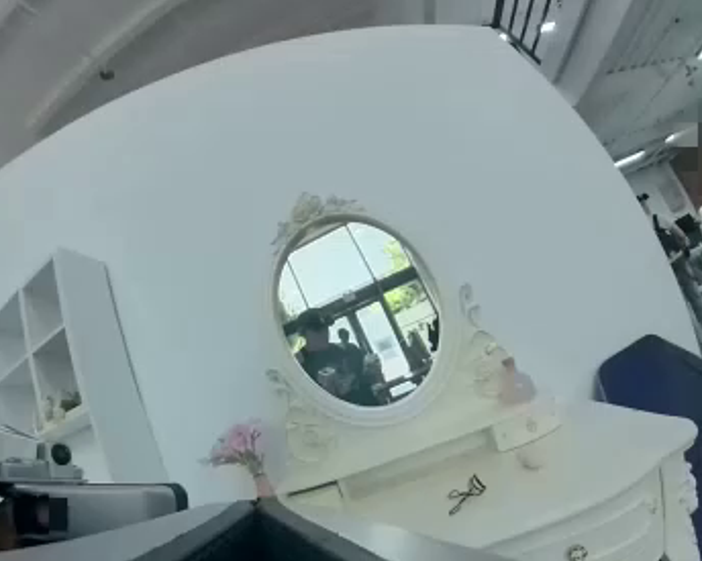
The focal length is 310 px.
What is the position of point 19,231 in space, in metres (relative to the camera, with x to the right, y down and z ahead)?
(-1.896, -0.426, 1.182)

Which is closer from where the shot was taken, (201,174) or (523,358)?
(523,358)

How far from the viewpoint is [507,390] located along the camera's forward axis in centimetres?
74.5

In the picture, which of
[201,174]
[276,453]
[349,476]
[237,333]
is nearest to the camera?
[349,476]

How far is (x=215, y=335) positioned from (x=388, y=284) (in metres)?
0.57

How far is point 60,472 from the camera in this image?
0.12 m

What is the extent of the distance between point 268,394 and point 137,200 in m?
0.98

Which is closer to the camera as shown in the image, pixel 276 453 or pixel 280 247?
pixel 276 453

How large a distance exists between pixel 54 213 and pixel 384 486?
1.95 meters

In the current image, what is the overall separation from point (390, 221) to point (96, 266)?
1145 mm

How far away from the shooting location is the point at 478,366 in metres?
0.82

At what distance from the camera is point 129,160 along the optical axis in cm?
117.0

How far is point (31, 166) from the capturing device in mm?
1332

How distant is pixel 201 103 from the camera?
1.19m

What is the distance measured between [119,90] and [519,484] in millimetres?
4437

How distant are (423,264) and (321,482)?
648mm

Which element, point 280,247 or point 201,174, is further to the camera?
point 201,174

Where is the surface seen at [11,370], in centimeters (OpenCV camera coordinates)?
(-131.7, 29.3, 70.1)

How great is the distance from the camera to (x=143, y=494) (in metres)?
0.11

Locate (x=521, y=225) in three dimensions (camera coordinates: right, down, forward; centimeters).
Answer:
(50.1, -17.0, 92.7)

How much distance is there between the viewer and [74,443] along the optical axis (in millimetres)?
692

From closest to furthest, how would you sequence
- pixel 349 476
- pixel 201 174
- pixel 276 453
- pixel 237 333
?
pixel 349 476 < pixel 276 453 < pixel 237 333 < pixel 201 174

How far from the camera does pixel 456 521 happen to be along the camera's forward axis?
0.46m
